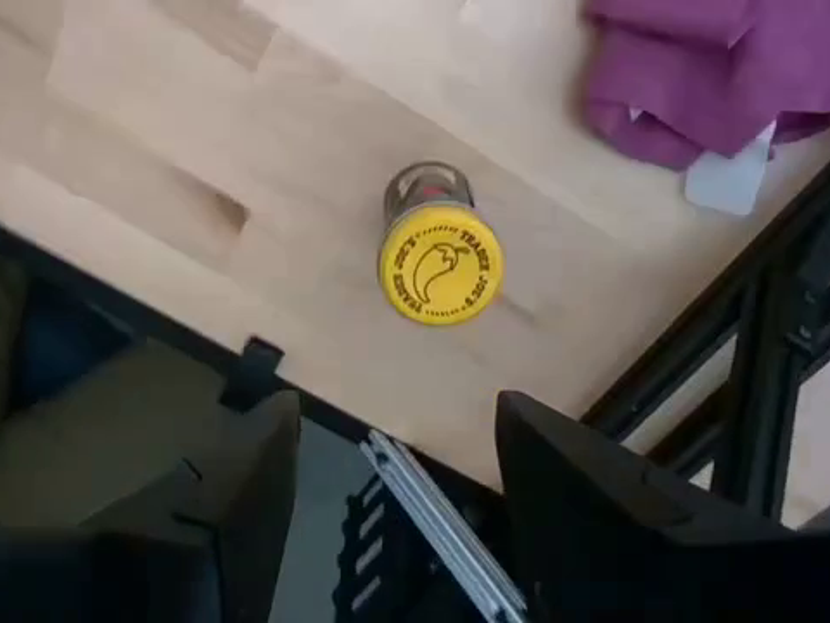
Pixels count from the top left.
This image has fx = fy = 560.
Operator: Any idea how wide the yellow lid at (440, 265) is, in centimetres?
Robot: 4.7cm
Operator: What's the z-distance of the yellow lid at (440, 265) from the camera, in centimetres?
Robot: 22.0cm
